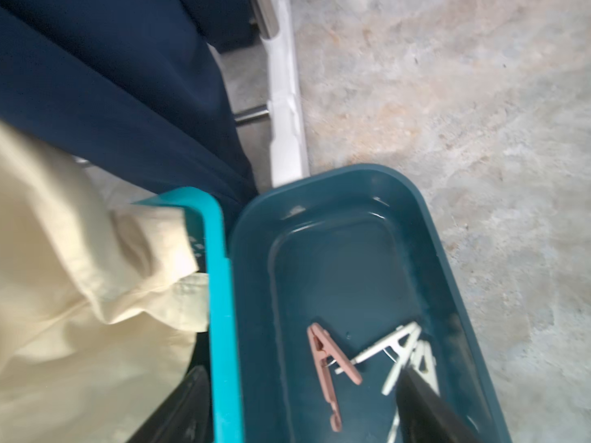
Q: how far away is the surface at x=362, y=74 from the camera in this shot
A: Roughly 336 mm.
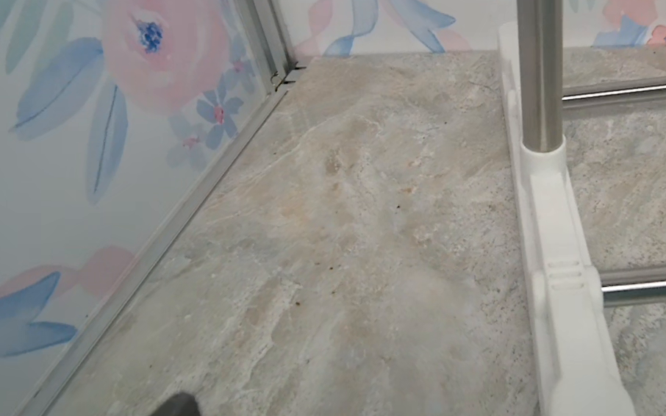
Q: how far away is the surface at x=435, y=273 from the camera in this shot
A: Roughly 287 mm.
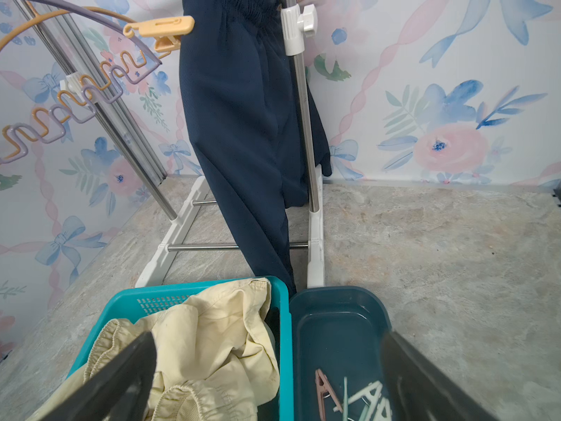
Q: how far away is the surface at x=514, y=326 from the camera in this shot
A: Roughly 384 mm.
